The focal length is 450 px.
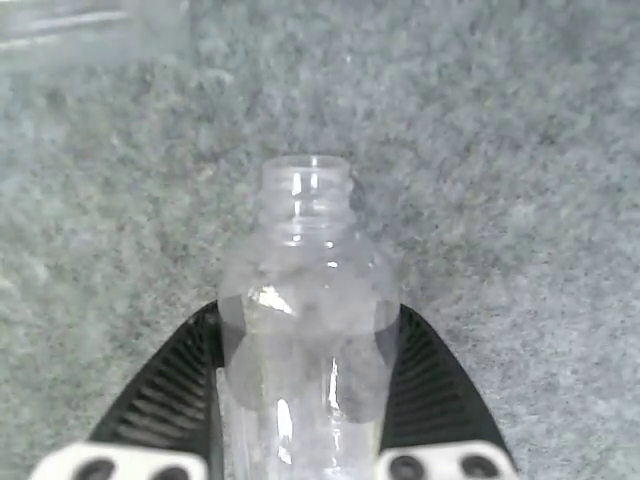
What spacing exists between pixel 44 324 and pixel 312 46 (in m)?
0.10

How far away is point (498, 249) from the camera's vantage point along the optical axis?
130 mm

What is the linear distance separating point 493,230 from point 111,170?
103 millimetres

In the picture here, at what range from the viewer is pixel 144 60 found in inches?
4.13

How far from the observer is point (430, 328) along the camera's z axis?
0.12 metres

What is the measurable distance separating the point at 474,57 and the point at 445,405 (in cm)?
8.1

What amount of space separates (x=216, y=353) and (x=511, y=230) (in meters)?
0.09

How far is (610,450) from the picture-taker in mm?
163

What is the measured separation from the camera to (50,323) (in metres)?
0.13

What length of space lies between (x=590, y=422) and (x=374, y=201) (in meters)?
0.11

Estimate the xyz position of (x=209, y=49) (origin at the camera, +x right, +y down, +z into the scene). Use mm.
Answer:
(-28, -44, 105)

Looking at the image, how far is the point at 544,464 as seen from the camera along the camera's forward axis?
163 mm

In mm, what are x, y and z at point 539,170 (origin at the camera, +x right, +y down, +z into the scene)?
(57, -19, 122)

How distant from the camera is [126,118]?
10.9cm

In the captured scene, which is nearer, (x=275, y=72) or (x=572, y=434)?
(x=275, y=72)

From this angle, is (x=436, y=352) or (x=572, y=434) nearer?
(x=436, y=352)

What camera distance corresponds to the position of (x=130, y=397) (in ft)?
0.29

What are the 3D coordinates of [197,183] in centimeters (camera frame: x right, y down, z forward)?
(-3.4, -1.5, 11.6)

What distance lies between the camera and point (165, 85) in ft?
0.35

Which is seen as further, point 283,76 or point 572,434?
point 572,434

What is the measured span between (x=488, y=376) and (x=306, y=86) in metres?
0.11
